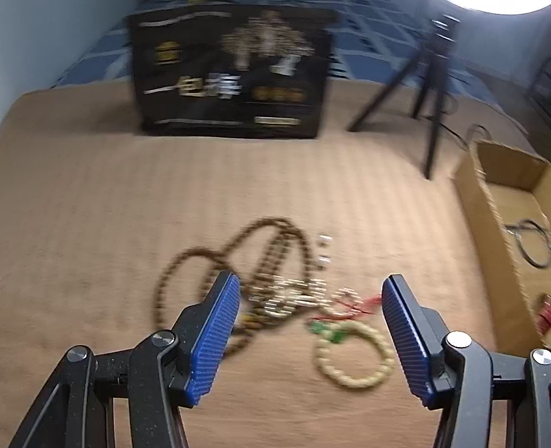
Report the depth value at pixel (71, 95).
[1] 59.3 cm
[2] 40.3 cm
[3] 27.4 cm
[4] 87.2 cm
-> [2]
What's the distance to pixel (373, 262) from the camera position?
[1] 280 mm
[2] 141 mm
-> [1]
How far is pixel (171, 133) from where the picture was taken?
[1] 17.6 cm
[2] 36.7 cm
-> [2]
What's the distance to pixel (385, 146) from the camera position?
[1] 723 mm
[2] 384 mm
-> [2]
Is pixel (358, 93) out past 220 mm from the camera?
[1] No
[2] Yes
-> [2]
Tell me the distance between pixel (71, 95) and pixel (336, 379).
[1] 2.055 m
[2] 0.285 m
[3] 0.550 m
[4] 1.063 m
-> [3]
